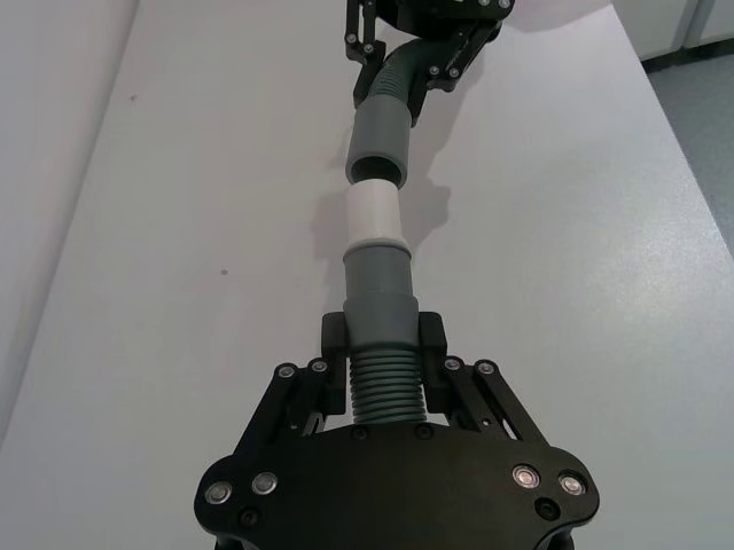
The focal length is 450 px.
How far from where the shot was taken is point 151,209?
0.393 meters

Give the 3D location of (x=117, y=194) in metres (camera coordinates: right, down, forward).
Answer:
(-0.232, -0.068, 0.413)

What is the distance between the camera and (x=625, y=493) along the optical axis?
0.703ft

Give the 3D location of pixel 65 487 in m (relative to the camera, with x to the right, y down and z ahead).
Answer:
(-0.177, 0.128, 0.261)

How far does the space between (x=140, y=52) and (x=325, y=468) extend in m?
0.647

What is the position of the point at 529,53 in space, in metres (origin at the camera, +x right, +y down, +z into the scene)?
(0.157, -0.211, 0.440)

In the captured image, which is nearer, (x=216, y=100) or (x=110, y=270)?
(x=110, y=270)

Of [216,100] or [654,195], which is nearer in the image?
[654,195]

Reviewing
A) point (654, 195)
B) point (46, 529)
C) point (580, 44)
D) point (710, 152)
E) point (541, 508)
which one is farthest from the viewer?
point (710, 152)

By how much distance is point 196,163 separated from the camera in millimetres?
423

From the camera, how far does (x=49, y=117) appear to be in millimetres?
416

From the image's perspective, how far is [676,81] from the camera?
1.340 metres

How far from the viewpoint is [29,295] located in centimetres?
35.5

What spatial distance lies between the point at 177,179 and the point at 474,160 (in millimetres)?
265

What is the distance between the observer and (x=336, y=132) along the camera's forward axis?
416mm

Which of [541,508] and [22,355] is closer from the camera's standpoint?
[541,508]

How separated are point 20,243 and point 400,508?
1.287 ft

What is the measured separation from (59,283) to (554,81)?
458 millimetres

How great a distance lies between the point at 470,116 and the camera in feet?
1.312

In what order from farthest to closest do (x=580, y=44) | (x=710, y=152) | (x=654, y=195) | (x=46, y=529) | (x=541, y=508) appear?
(x=710, y=152) → (x=580, y=44) → (x=654, y=195) → (x=46, y=529) → (x=541, y=508)

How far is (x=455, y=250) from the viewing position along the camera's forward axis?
0.317m

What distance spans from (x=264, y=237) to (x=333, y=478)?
0.889ft

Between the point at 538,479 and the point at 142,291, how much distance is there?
319 mm
